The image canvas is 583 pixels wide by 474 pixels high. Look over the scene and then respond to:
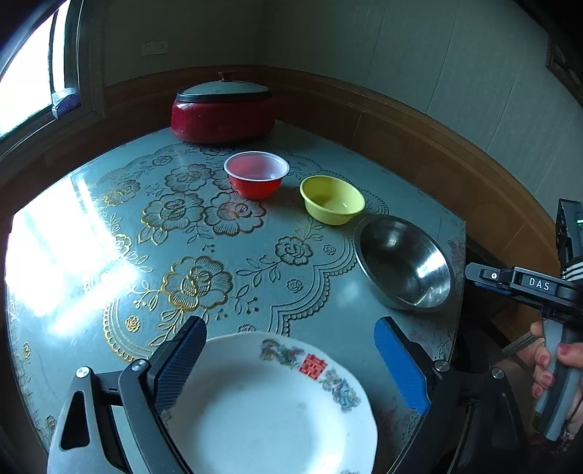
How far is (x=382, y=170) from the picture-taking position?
584 millimetres

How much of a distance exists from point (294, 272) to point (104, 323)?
27.1 centimetres

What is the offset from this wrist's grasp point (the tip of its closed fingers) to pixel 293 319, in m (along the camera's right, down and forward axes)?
(0.005, 0.044, 0.130)

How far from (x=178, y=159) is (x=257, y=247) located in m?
0.34

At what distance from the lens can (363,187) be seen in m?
0.48

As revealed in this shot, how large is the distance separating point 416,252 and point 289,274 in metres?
0.21

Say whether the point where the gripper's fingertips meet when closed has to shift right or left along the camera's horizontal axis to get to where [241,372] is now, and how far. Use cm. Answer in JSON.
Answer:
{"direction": "left", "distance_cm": 4.4}

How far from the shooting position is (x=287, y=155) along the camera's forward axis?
1.746 ft

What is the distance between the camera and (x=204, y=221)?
34.0cm

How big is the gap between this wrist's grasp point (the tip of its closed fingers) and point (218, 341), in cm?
8.7

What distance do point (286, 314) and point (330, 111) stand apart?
4.324 ft

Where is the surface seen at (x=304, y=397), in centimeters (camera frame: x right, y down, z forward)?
(1.3, 13.5, 18.1)

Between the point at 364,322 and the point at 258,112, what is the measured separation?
1.804 feet

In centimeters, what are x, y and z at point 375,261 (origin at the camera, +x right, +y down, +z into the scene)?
(12.8, 1.1, 31.9)

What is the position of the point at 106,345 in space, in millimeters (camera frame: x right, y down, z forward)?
(-221, 111, 187)

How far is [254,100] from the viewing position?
47.8 centimetres

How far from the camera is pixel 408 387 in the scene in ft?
0.24

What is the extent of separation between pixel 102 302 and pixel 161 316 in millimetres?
100

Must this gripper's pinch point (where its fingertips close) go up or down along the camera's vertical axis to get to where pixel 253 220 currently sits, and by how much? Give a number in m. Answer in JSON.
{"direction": "up", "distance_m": 0.089}

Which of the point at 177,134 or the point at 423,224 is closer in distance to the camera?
the point at 423,224

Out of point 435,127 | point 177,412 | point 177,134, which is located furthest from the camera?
point 435,127

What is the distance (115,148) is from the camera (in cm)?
49.1

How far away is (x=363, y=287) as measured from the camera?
0.31 meters

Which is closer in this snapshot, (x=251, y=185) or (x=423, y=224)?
(x=251, y=185)

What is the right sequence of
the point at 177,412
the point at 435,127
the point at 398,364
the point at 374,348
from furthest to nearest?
the point at 435,127, the point at 374,348, the point at 177,412, the point at 398,364

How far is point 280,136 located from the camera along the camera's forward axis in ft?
2.02
